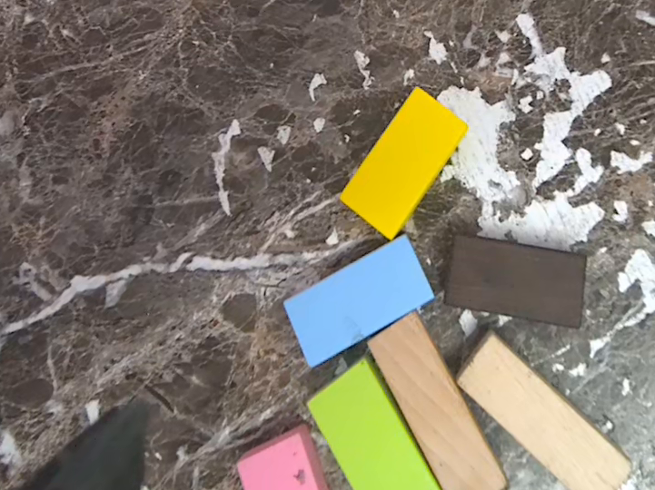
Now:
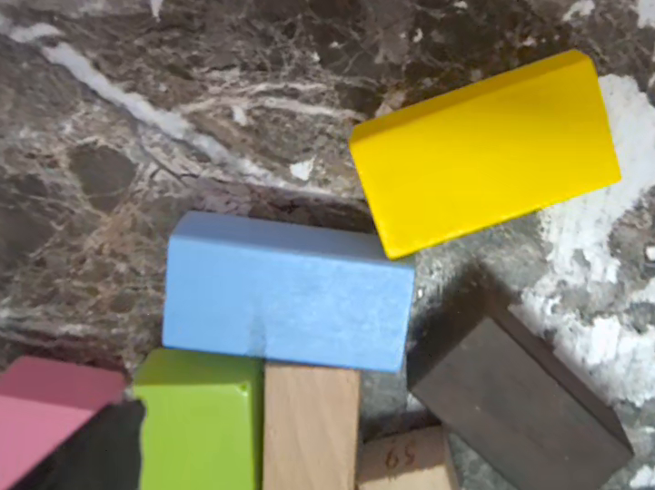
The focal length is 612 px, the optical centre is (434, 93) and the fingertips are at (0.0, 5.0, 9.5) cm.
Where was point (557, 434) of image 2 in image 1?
[537, 273]
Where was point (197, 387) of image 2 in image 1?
[337, 380]
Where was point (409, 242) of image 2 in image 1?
[396, 224]
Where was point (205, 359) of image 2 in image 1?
[333, 361]
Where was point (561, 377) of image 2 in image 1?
[526, 247]
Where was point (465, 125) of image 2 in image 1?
[383, 151]
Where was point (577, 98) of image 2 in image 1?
[427, 107]
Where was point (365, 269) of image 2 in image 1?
[382, 250]
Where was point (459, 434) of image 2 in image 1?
[486, 310]
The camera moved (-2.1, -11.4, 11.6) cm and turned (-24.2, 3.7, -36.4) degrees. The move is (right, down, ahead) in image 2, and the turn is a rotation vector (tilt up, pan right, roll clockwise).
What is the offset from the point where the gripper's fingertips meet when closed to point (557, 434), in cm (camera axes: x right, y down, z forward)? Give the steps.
Same point in image 1: (537, 273)
Lens distortion: small
With the camera's turn undone = (537, 273) rotated by (24.2, -3.7, 36.4) degrees = (453, 38)
Disparity in y = 38 − 434 = -396 px
Pixels from centre = 38 − 93 = -55 px
Depth = (focal length × move down − pixels from centre × move ahead) ÷ disparity = (612 × (-11.4) − (-55) × 11.6) ÷ (-396) = (-6976.8 − (-638)) ÷ (-396) = -6338.8 ÷ (-396) = 16.0 cm
Right of the camera ≈ 3.2 cm
Down from the camera ≈ 8.4 cm
Offset = (right, down, depth) − fingertips = (3.2, 8.4, 16.0) − (0.0, 5.0, 9.5) = (3.2, 3.4, 6.5) cm
Between the fingers? no
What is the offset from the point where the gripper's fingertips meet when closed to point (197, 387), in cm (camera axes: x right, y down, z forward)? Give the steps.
Same point in image 1: (337, 380)
Lens distortion: small
With the camera's turn undone = (337, 380) rotated by (24.2, -3.7, 36.4) degrees = (240, 5)
Disparity in y = 5 − 387 = -382 px
Pixels from centre = 5 − 93 = -88 px
Depth = (focal length × move down − pixels from centre × move ahead) ÷ disparity = (612 × (-11.4) − (-88) × 11.6) ÷ (-382) = (-6976.8 − (-1020.8)) ÷ (-382) = -5956 ÷ (-382) = 15.6 cm
Right of the camera ≈ -6.0 cm
Down from the camera ≈ 7.0 cm
Offset = (right, down, depth) − fingertips = (-6.0, 7.0, 15.6) − (0.0, 5.0, 9.5) = (-6.0, 2.0, 6.1) cm
Between the fingers? no
